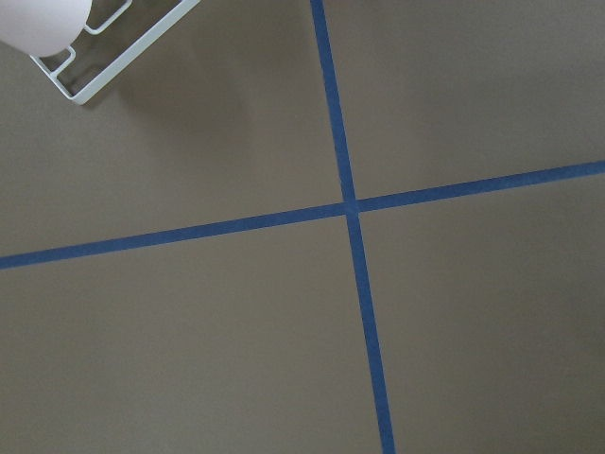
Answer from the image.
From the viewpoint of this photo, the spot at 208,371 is 348 millimeters away.
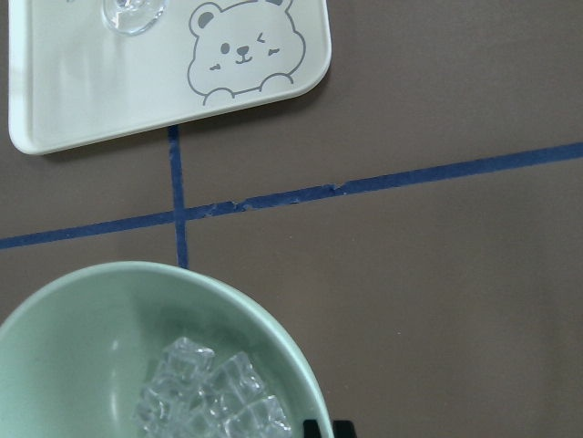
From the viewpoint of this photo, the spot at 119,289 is 188 millimeters away.
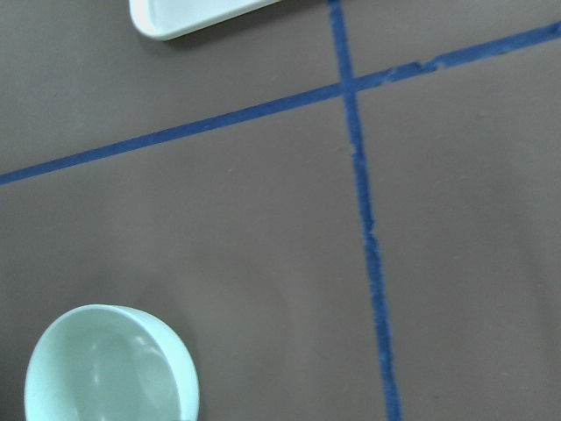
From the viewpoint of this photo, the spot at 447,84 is 268 millimeters away.
